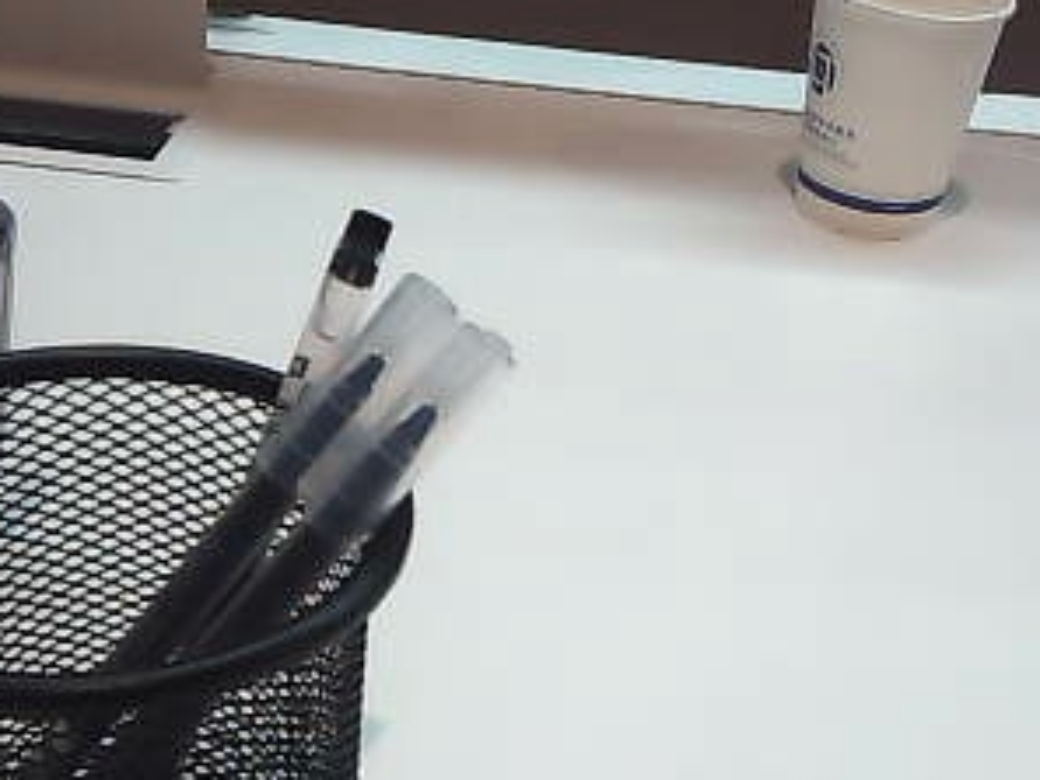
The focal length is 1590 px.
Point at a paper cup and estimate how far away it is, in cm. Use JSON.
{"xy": [901, 29], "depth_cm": 55.2}
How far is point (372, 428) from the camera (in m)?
0.224
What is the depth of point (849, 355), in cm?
51.2
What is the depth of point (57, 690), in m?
0.193
